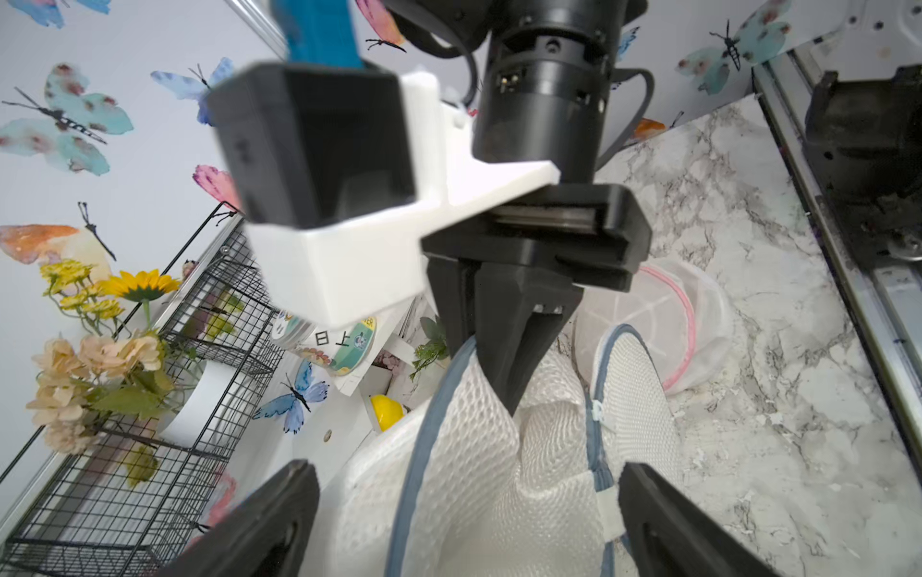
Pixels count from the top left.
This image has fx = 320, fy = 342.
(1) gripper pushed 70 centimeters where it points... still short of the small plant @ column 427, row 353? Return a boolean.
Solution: false
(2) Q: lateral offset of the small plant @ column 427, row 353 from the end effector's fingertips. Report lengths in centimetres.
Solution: left 5.6 centimeters
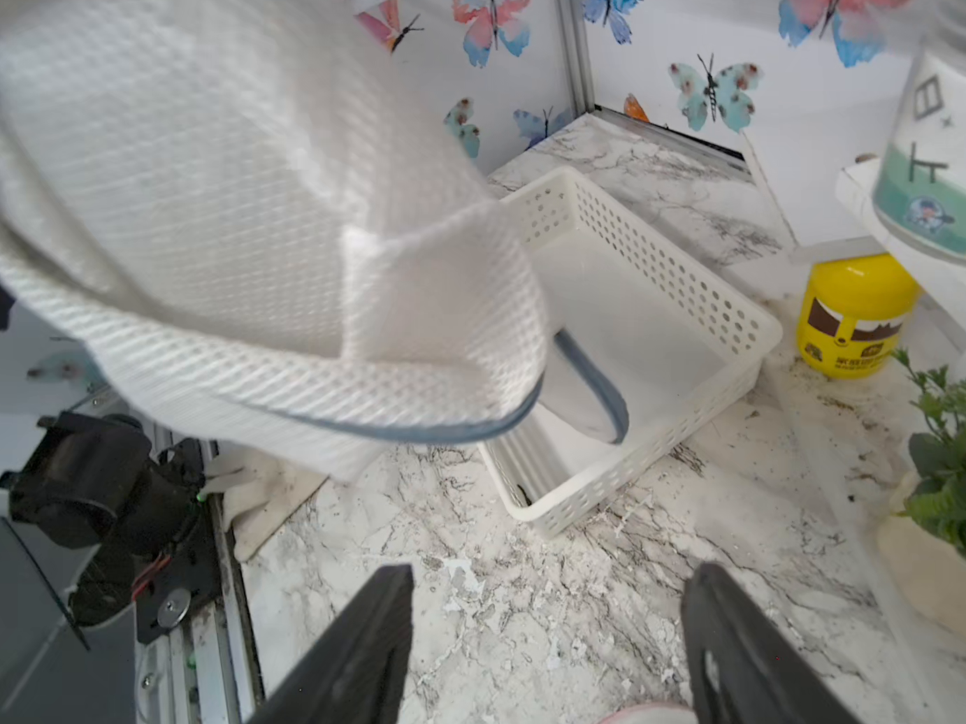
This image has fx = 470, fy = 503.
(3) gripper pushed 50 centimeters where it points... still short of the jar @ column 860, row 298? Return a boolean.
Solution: false
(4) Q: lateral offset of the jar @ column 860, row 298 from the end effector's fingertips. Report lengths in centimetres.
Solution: right 23.1 centimeters
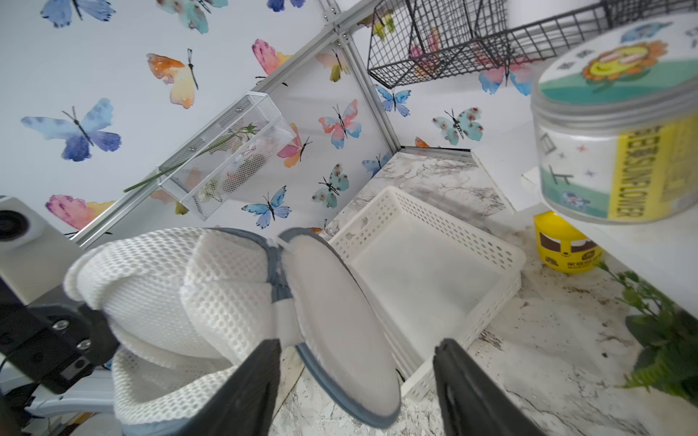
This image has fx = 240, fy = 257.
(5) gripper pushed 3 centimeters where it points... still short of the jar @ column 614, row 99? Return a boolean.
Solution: true
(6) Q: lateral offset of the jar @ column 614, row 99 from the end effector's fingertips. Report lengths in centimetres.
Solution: right 13.4 centimeters
